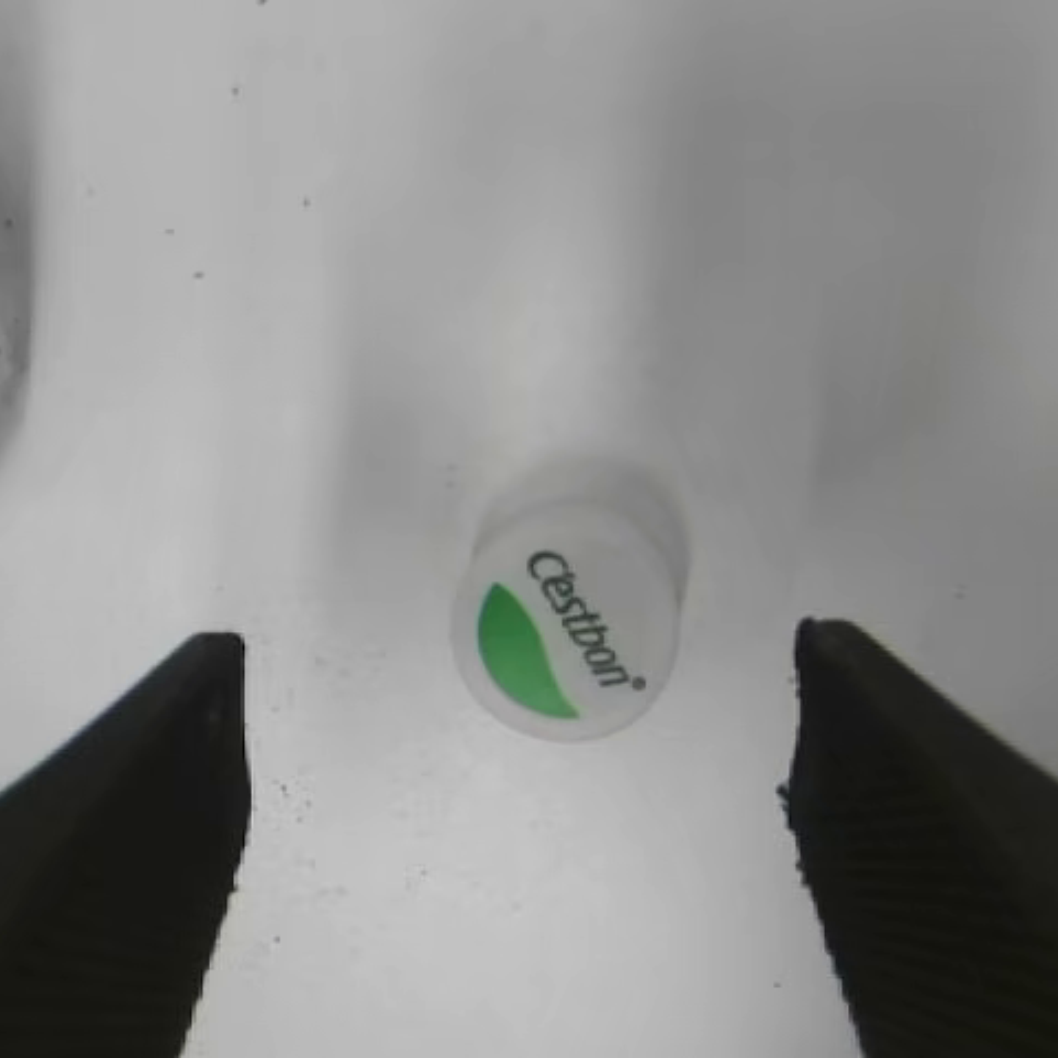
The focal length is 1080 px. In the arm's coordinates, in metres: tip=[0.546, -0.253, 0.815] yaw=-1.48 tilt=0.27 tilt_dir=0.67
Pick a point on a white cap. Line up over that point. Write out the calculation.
White cap: at (567, 600)
Spot straight below the gripper: (545, 643)
Error right in the image: about 0.003 m
Error up in the image: about 0.006 m
Image right, in the arm's axes = (cos(yaw), sin(yaw)) = (cos(-1.48), sin(-1.48)) = (0.091, -0.996)
Image up, in the arm's axes = (-sin(yaw), cos(yaw)) = (0.996, 0.091)
Move = error right * image right + error up * image up = 0.003 * (0.091, -0.996) + 0.006 * (0.996, 0.091) = (0.006, -0.002) m
Target = tip + move = (0.546, -0.253) + (0.006, -0.002) = (0.552, -0.255) m
Distance to move = sqrt(0.006^2 + (-0.002)^2) = 0.006 m
Lined up to begin with (within 0.02 m)? 0.006 < 0.02, so yes
